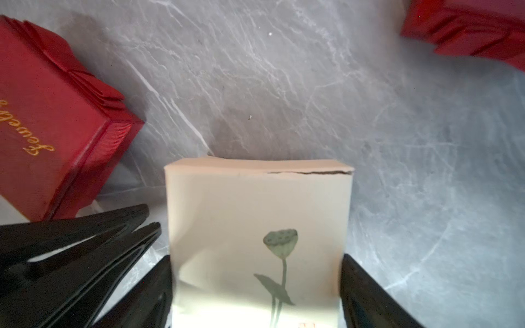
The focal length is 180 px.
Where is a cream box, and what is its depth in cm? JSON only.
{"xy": [256, 215], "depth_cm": 8.6}
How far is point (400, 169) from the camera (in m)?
0.128
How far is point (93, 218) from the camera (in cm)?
10.3
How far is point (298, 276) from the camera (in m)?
0.090
